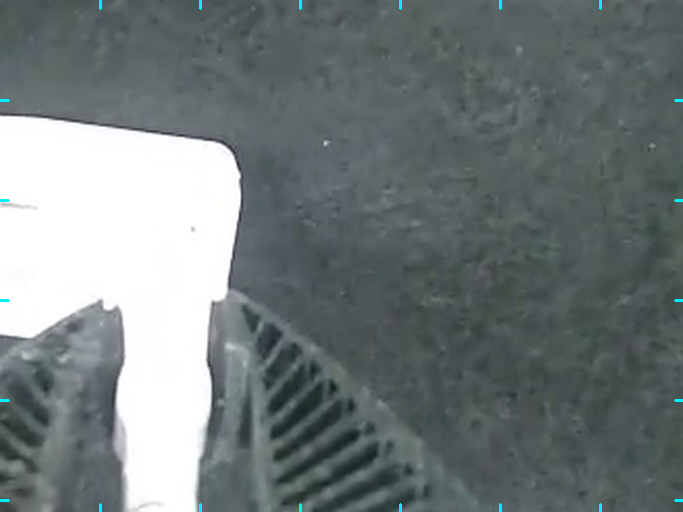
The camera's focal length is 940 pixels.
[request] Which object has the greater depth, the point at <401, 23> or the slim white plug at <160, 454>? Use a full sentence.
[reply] For the point at <401, 23> versus the slim white plug at <160, 454>, the deeper object is the point at <401, 23>.
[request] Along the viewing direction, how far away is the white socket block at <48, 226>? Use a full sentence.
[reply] The camera is separated from the white socket block at <48, 226> by 131 mm.
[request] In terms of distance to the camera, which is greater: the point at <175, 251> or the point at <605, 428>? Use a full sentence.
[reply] Between the point at <605, 428> and the point at <175, 251>, the one that lies farther from the camera is the point at <605, 428>.
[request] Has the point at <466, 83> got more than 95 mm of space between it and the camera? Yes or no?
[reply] Yes
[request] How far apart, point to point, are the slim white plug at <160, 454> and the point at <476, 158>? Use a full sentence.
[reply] The Euclidean distance from the slim white plug at <160, 454> to the point at <476, 158> measures 67 mm.
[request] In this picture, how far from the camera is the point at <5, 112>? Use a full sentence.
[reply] The range from the camera to the point at <5, 112> is 143 mm.
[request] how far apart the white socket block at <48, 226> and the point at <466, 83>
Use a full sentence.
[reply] The distance separating the white socket block at <48, 226> and the point at <466, 83> is roughly 65 mm.
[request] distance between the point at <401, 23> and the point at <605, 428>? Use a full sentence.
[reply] The 3D distance between the point at <401, 23> and the point at <605, 428> comes to 80 mm.
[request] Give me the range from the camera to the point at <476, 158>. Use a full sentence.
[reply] The estimated depth of the point at <476, 158> from the camera is 148 mm.
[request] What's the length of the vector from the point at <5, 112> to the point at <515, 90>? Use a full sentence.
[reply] Going straight from the point at <5, 112> to the point at <515, 90> covers 79 mm.
